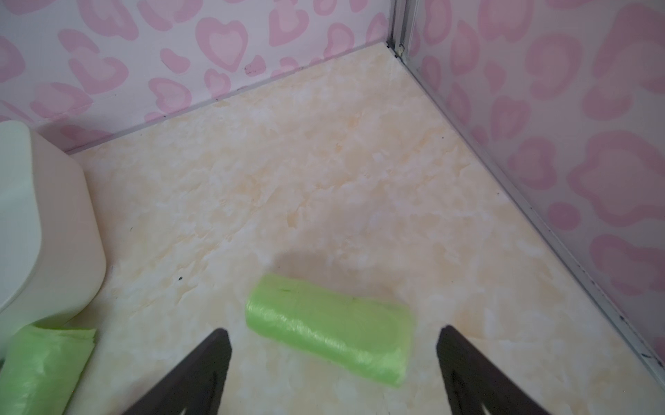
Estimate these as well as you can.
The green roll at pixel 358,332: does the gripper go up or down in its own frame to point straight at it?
down
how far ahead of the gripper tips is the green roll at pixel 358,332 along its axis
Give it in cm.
6.3
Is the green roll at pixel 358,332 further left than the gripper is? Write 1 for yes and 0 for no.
0
